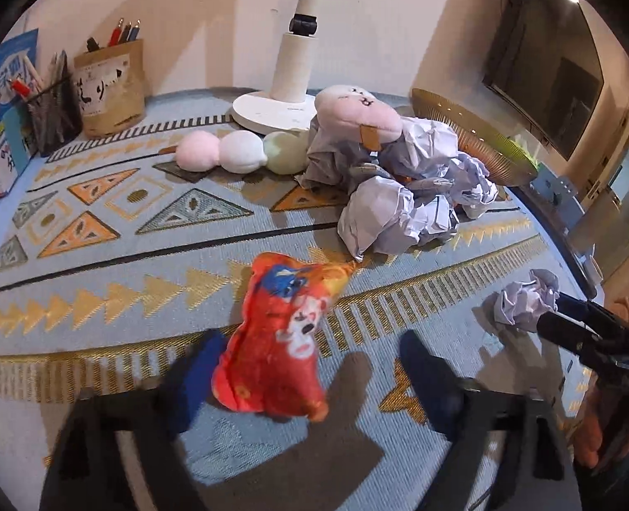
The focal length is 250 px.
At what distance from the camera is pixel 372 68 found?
0.355 m

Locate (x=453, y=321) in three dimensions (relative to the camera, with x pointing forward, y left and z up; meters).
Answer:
(0.157, -0.099, -0.046)

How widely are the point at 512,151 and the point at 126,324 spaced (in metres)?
0.630

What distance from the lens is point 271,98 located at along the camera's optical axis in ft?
0.972

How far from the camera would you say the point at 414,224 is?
0.151 m

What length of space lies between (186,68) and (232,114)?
135mm

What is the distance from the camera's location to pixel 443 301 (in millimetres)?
166

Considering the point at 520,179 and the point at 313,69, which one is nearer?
the point at 520,179

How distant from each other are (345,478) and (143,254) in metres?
0.172

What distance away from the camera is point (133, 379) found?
0.091 meters

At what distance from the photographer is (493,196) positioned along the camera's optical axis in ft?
0.728

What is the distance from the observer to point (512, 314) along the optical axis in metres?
0.150

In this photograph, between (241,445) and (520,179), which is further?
(520,179)

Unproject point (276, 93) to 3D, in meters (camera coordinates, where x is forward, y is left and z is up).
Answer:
(0.291, 0.051, 0.219)

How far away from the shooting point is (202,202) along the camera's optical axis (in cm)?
17.4

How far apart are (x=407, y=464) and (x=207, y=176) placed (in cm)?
24.6

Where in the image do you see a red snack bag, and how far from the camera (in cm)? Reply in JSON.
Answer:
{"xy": [277, 339], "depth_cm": 9.5}
